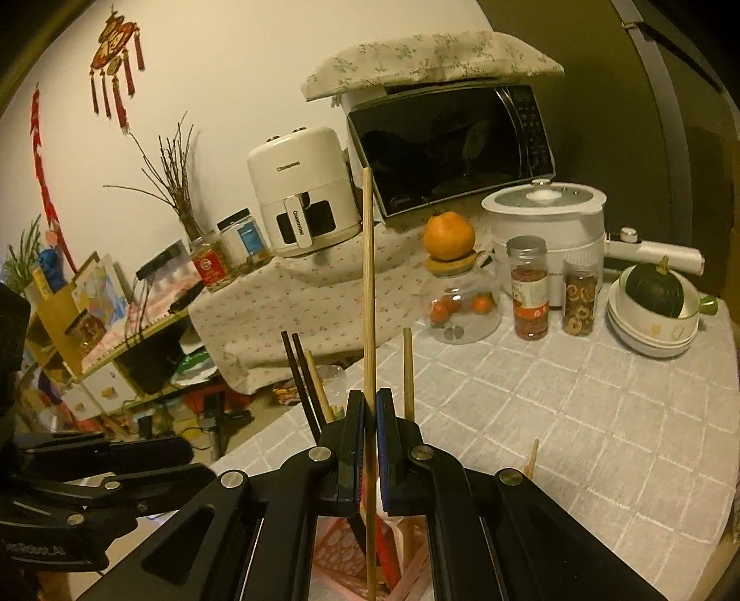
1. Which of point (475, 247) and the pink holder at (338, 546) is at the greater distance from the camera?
Point (475, 247).
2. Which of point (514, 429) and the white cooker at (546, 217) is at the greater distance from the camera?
The white cooker at (546, 217).
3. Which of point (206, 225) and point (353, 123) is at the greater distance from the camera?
Point (206, 225).
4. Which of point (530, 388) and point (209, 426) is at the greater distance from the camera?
Point (209, 426).
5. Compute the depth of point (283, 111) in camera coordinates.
68.2 cm.
